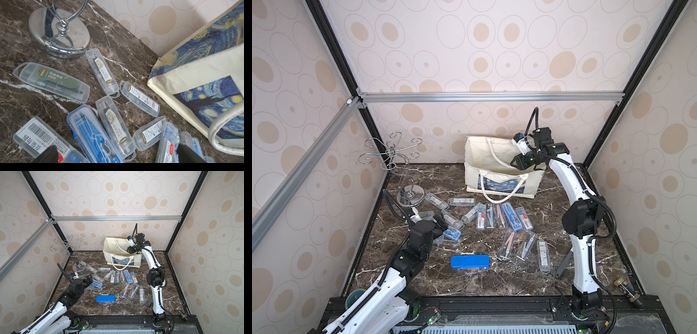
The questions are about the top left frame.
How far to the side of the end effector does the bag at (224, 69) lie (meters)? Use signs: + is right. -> 0.230
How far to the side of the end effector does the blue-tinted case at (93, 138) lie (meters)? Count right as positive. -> -0.044
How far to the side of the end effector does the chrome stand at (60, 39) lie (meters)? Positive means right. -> -0.135
